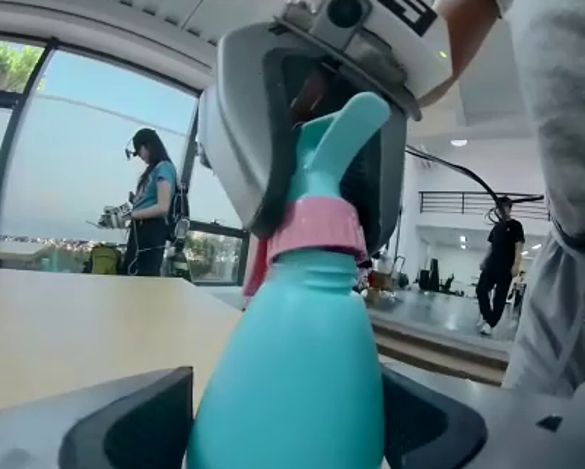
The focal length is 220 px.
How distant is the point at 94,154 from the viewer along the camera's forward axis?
142.7 cm

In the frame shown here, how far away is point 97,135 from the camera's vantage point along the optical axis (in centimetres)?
142.7

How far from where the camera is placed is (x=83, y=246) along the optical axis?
138.1 centimetres

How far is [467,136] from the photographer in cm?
212.2

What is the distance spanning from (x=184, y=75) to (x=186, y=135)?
1.931ft

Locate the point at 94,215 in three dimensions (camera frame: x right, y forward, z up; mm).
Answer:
(-1644, 1457, 204)

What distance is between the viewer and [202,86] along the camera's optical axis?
196.5 cm

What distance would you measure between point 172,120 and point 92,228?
4.161 feet

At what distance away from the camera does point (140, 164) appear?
173.8 cm

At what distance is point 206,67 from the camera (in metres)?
1.776

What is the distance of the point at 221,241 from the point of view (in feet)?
7.906

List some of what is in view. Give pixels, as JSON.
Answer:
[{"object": "person", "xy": [150, 203]}, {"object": "pink collar", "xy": [317, 227]}, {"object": "teal spray bottle", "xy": [288, 399]}]

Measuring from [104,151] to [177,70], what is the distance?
99.5 centimetres

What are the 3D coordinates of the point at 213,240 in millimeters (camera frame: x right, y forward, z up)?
(-864, 2335, -54)
